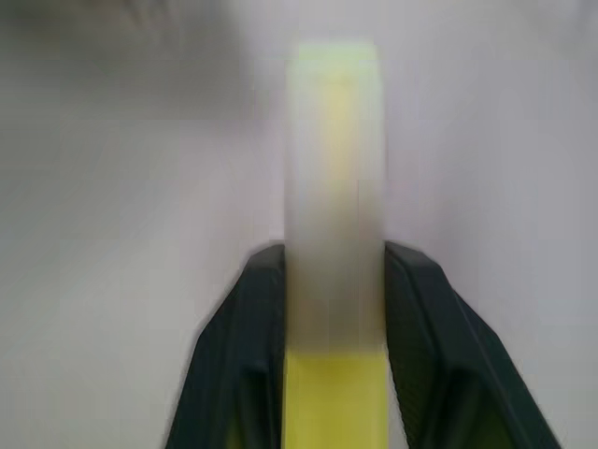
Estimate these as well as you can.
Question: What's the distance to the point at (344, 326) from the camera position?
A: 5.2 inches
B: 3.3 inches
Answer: B

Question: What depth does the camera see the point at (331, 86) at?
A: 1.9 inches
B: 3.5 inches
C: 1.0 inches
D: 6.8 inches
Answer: B

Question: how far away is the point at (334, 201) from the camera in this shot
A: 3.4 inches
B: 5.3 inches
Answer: A

